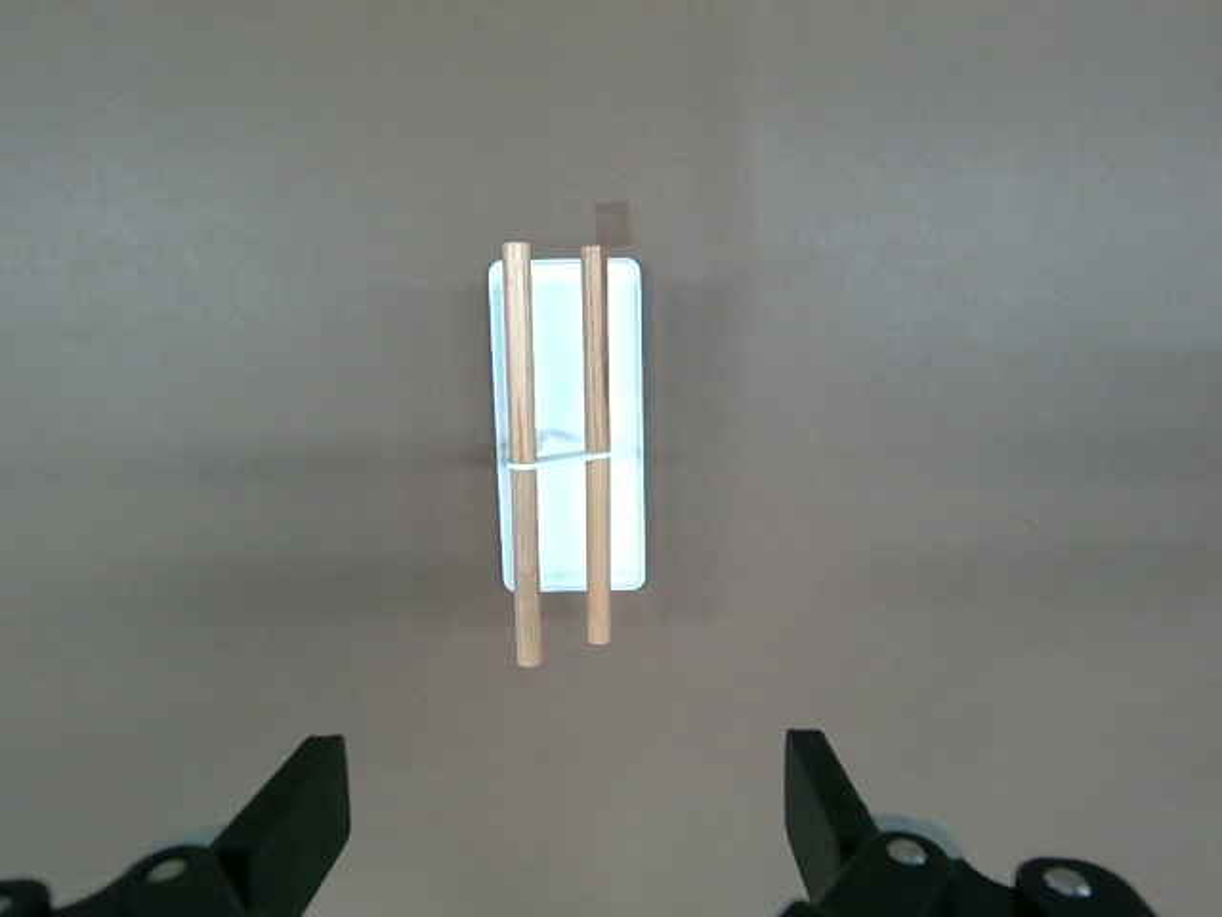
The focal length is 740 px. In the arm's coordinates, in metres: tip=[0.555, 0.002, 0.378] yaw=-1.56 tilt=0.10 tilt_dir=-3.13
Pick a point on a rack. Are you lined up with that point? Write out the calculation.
Rack: pixel (629, 384)
Going straight down, the gripper lands at: (598, 487)
Error right in the image ≈ 0.021 m
Error up in the image ≈ 0.052 m
Image right, in the arm's axes = (cos(yaw), sin(yaw)) = (cos(-1.56), sin(-1.56)) = (0.011, -1.000)
Image up, in the arm's axes = (-sin(yaw), cos(yaw)) = (1.000, 0.011)
Move = error right · image right + error up · image up = 0.021 · (0.011, -1.000) + 0.052 · (1.000, 0.011) = (0.052, -0.020) m
Target = tip + move = (0.555, 0.002) + (0.052, -0.020) = (0.607, -0.018) m
Distance to move = √(0.052² + (-0.020)²) = 0.056 m
Lined up (within 0.02 m)? 0.056 ≥ 0.02, so no
